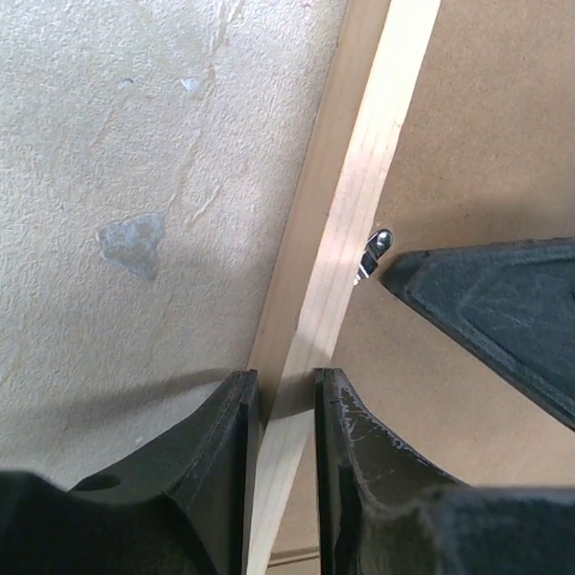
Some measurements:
the small metal clip at pixel (381,246) forward distance from tips along the gripper's axis (cm):
3.6
the small metal clip at pixel (381,246) left-right offset from the gripper axis (cm):
2.8 to the right
